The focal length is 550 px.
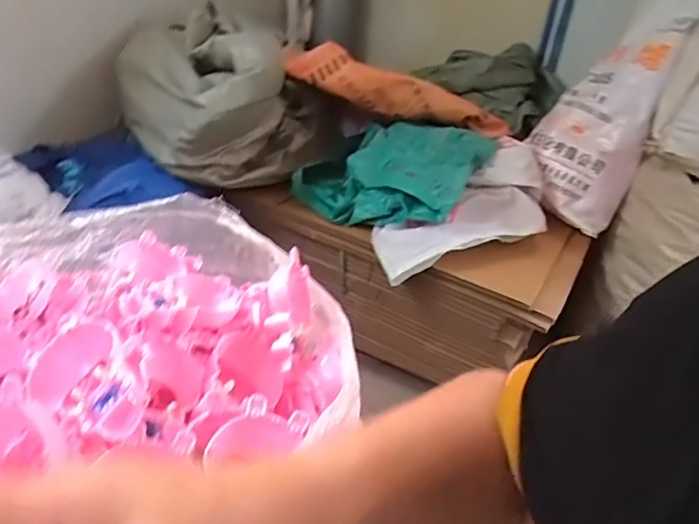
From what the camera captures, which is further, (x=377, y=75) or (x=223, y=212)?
(x=377, y=75)

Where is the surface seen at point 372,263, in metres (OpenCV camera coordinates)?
(0.060, 0.003, 1.397)

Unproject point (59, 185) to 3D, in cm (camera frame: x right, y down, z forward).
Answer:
(-72.5, -19.1, 136.3)

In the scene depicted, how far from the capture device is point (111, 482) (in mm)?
171

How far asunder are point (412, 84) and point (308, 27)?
3.087ft

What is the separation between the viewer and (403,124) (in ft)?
5.27

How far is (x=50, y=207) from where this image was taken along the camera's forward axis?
1.22m

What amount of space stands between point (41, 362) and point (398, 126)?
1.37m

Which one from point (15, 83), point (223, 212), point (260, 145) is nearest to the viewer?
point (223, 212)

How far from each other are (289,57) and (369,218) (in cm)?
48.0

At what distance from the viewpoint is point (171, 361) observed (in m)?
0.39

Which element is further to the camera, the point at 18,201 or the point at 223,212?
the point at 18,201

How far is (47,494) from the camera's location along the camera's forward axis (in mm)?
166

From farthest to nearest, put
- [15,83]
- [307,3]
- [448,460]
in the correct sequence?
1. [307,3]
2. [15,83]
3. [448,460]

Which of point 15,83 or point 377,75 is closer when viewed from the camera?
point 377,75

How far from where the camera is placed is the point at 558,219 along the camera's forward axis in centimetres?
150.5

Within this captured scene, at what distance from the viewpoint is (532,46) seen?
2163 mm

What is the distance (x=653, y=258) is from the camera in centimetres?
146.7

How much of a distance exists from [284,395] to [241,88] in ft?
3.12

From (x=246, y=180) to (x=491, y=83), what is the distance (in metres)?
0.91

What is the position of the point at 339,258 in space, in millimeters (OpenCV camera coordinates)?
(-27, -10, 1469)

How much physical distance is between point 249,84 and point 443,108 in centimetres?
66.9

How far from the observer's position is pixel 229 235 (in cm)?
53.7
